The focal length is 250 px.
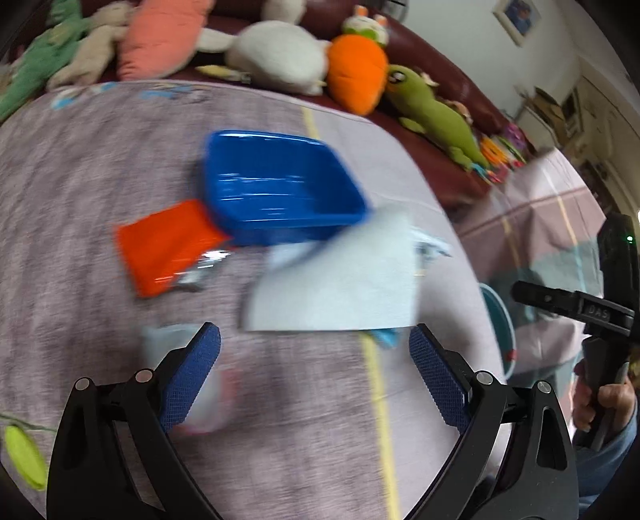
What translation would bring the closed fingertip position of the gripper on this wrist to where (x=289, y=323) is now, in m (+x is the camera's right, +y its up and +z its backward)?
(-0.016, -0.009, -0.034)

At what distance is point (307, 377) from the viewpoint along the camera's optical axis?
0.576 feet

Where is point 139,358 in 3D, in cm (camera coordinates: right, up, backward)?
(-12.2, -6.9, -13.1)

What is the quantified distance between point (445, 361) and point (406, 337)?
6.63 inches

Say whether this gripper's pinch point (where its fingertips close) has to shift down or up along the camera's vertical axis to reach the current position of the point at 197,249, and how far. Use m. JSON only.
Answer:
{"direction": "up", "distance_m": 0.042}

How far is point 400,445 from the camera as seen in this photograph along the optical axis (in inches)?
6.59

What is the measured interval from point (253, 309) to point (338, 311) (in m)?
0.060

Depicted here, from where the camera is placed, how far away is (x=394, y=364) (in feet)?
0.690

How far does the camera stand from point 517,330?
45.8 cm

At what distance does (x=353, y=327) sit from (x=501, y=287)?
579 millimetres

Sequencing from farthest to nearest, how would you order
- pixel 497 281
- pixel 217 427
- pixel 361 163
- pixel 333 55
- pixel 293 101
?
pixel 333 55 > pixel 497 281 > pixel 293 101 > pixel 361 163 > pixel 217 427

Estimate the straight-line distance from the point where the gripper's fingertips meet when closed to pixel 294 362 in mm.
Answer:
68

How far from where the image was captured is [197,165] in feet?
0.793

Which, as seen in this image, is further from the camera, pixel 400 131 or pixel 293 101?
pixel 400 131

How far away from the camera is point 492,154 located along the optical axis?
3.692 feet

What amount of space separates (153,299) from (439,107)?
1030mm

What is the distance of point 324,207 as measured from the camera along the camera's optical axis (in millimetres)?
270

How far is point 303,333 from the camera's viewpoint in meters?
0.196

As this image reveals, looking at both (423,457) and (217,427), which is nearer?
(217,427)

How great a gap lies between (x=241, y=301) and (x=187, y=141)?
0.220m

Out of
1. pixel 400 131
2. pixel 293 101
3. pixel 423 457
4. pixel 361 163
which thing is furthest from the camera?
pixel 400 131

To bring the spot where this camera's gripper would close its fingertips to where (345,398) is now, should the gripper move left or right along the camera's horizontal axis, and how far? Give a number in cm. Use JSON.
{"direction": "right", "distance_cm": 2.6}

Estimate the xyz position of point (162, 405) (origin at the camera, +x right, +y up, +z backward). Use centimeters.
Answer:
(-4.8, -4.6, -5.7)

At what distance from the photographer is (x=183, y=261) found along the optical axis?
0.486ft

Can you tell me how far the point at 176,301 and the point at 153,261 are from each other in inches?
1.66

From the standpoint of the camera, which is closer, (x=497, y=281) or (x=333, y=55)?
(x=497, y=281)

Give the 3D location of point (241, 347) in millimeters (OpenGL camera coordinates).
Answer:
(-54, -65, -170)
